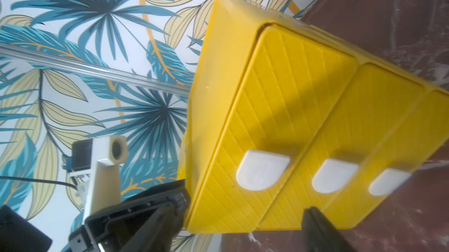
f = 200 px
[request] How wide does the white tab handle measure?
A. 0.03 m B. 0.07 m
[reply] A
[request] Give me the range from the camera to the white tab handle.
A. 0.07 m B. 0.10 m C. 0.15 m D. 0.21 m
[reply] C
